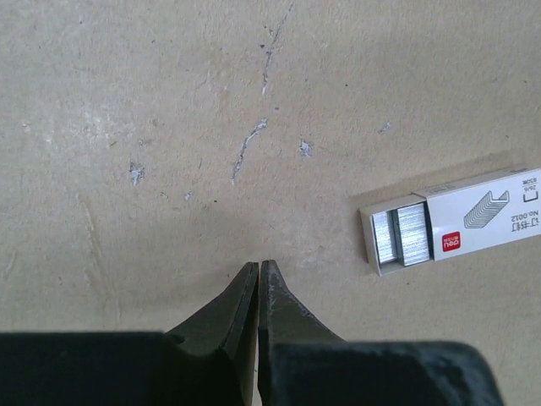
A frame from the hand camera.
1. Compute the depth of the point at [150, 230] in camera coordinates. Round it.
Approximately 16 centimetres.
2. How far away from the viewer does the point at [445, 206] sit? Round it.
Approximately 15 centimetres.
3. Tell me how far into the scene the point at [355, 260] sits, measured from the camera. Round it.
Approximately 17 centimetres.
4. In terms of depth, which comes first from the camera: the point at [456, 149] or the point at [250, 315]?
The point at [250, 315].
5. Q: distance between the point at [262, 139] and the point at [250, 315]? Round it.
Approximately 8 centimetres.
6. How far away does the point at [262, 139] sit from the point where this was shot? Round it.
Approximately 15 centimetres.
